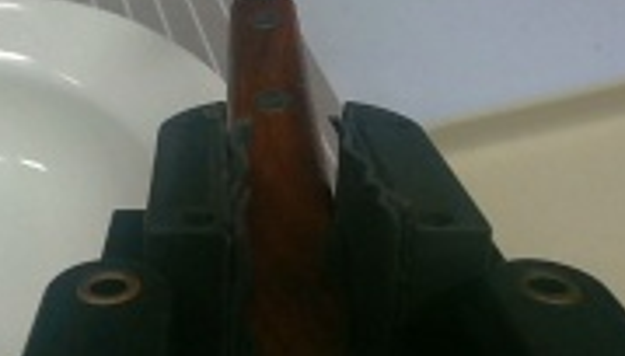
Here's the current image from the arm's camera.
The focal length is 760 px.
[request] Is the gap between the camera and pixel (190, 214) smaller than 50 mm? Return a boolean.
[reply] False
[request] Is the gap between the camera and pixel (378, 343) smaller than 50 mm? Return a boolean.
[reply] False
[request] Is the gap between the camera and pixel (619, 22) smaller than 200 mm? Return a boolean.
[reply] False
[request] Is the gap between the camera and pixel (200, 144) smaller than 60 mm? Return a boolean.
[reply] False
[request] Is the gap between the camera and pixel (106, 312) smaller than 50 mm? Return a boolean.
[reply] False
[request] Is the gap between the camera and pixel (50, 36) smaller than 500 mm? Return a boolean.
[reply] True
